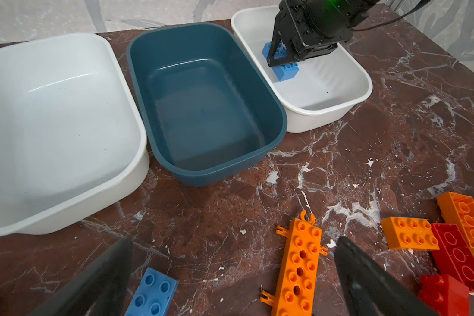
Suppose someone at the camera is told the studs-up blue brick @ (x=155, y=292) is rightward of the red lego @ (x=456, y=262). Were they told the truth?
no
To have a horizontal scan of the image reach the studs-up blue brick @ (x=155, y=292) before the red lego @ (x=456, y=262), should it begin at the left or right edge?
left
